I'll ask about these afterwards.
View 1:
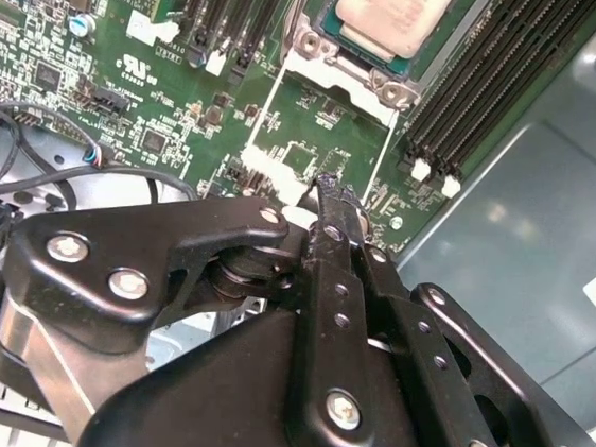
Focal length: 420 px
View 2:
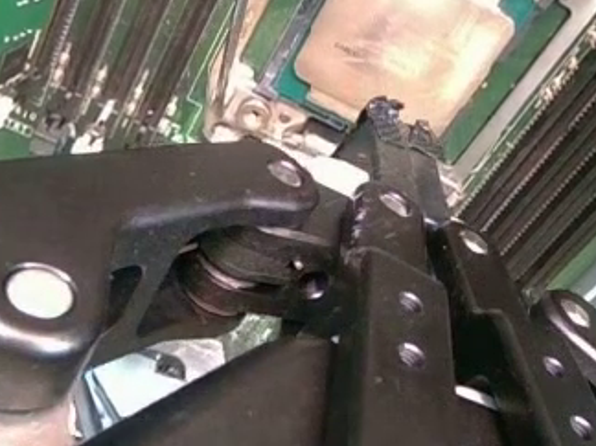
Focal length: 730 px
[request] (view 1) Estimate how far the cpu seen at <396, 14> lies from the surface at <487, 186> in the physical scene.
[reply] 10.0 centimetres
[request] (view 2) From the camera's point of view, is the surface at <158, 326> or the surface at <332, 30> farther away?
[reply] the surface at <332, 30>
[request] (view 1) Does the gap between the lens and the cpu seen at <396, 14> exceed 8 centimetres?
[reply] yes
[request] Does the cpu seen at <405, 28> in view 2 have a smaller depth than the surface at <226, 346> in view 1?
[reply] no
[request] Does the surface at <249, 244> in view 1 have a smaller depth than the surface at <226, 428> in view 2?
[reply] no
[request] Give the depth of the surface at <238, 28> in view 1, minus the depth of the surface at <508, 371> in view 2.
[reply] 10.3 centimetres
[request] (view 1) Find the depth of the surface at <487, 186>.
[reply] 22.3 centimetres
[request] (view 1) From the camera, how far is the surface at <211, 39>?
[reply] 19.2 centimetres
